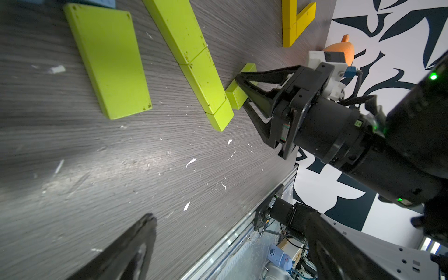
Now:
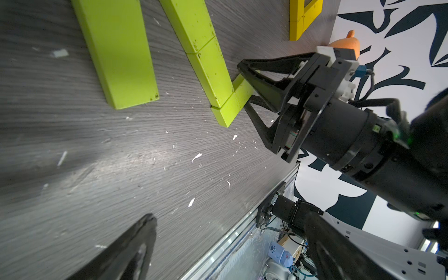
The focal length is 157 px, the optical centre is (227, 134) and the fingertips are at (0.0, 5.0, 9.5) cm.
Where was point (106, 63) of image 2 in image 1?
[100, 76]
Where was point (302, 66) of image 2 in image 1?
[289, 77]
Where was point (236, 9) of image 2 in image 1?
[227, 20]
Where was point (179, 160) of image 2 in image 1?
[173, 166]
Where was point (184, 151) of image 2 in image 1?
[178, 157]
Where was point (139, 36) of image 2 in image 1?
[132, 49]
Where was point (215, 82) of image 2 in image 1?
[208, 90]
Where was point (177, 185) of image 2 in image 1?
[172, 189]
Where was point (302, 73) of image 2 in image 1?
[288, 83]
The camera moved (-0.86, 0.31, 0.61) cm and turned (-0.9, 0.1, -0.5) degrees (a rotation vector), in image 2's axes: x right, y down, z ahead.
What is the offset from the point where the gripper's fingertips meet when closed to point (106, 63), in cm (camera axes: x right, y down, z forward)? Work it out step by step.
Same point in image 1: (100, 76)
Lens distortion: small, but non-square pixels can throw off triangulation
Depth by eye ~ 8.9 cm
Right of the camera ~ -6.9 cm
Down from the camera ~ -3.8 cm
Offset = (right, down, depth) - fingertips = (-6.9, -3.8, 8.9) - (0.0, 5.0, 9.5) = (-6.9, -8.8, -0.6) cm
Would the fingertips close on that exact spot? no
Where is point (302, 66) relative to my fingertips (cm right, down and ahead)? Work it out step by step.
Same point in image 1: (289, 77)
Lens distortion: small, but non-square pixels can throw off triangulation
Depth by eye ~ 14.4 cm
Right of the camera ~ 6.9 cm
Down from the camera ~ -5.9 cm
Offset = (right, down, depth) - fingertips = (6.9, -5.9, 14.4) - (0.0, 5.0, 9.5) = (6.9, -10.9, 4.9) cm
Would the fingertips close on that exact spot? no
